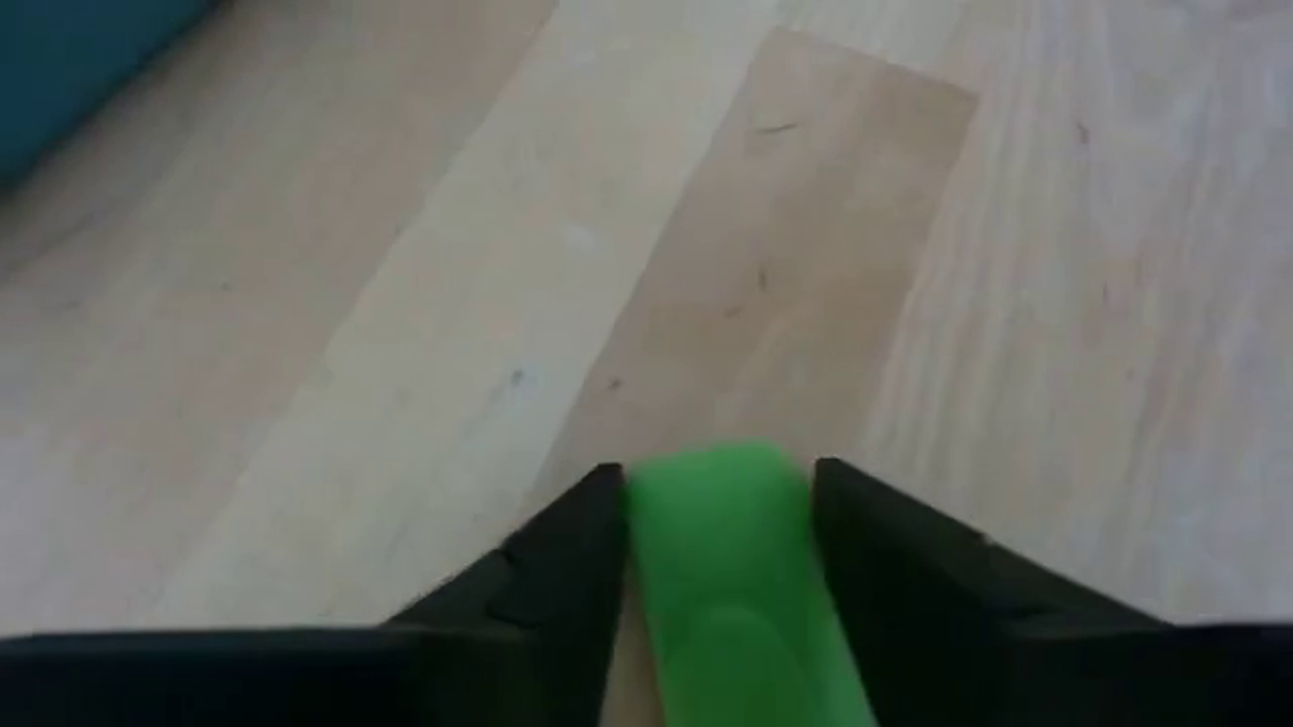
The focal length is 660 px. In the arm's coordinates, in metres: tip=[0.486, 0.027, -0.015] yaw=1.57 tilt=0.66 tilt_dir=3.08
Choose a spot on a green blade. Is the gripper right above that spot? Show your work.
Green blade: at (756, 669)
Going straight down, the gripper lands at: (712, 483)
Gap right in the image: about 0.004 m
Gap up in the image: about -0.027 m
Image right, in the arm's axes = (cos(yaw), sin(yaw)) = (cos(1.57), sin(1.57)) = (0.001, 1.000)
Image up, in the arm's axes = (-sin(yaw), cos(yaw)) = (-1.000, 0.001)
Move = gap right * image right + gap up * image up = 0.004 * (0.001, 1.000) + (-0.027) * (-1.000, 0.001) = (0.027, 0.004) m
New position = tip + move = (0.486, 0.027) + (0.027, 0.004) = (0.513, 0.031) m
Length of the move = sqrt(0.027^2 + 0.004^2) = 0.027 m
Lined up (within 0.02 m)? 0.027 >= 0.02, so no
